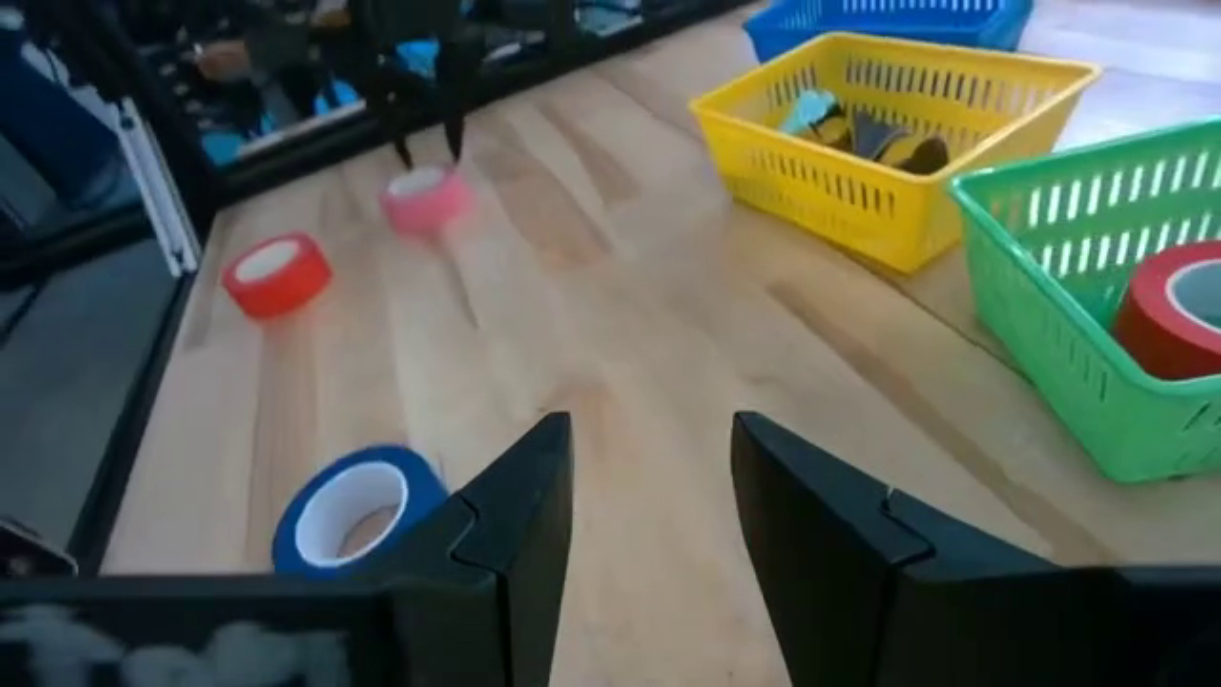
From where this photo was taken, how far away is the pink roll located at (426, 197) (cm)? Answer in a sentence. The pink roll located at (426, 197) appears at a camera distance of 42.0 centimeters.
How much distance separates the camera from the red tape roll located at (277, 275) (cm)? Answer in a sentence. The z-distance from the camera to the red tape roll located at (277, 275) is 38.2 centimeters.
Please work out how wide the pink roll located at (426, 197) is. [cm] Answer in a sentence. From the image, the width of the pink roll located at (426, 197) is estimated at 5.7 centimeters.
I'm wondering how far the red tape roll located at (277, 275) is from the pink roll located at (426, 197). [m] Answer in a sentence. Measured in 3D, the distance from the pink roll located at (426, 197) to the red tape roll located at (277, 275) is 0.106 meters.
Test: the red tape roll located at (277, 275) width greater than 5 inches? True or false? False.
